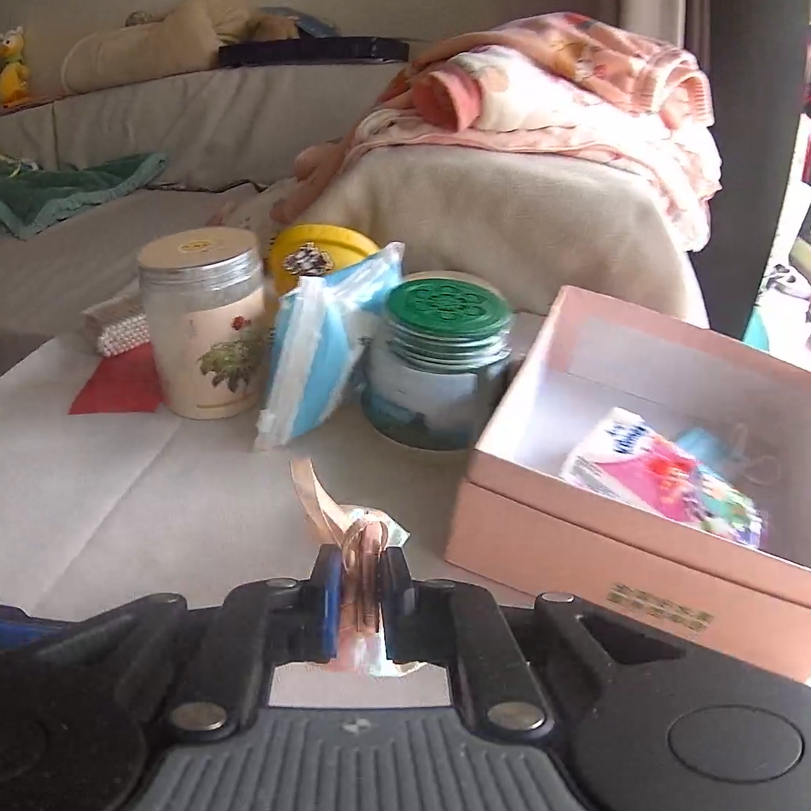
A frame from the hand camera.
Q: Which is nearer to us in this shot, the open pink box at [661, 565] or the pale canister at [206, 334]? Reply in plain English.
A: In this photo, of the open pink box at [661, 565] and the pale canister at [206, 334], the one closer to the camera is the open pink box.
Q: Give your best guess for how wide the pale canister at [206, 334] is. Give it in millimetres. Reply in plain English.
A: The width of the pale canister at [206, 334] is 68 millimetres.
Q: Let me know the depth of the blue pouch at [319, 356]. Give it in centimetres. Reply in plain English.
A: The range from the camera to the blue pouch at [319, 356] is 27.0 centimetres.
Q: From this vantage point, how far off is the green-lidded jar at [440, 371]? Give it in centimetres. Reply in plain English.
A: From the lens, the green-lidded jar at [440, 371] is about 25.5 centimetres away.
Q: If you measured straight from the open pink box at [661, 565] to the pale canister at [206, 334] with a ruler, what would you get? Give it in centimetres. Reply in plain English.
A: In the real scene, the open pink box at [661, 565] and the pale canister at [206, 334] are separated by 25.0 centimetres, point to point.
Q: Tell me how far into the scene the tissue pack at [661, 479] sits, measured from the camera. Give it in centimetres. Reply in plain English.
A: The tissue pack at [661, 479] sits 23.4 centimetres from the camera.
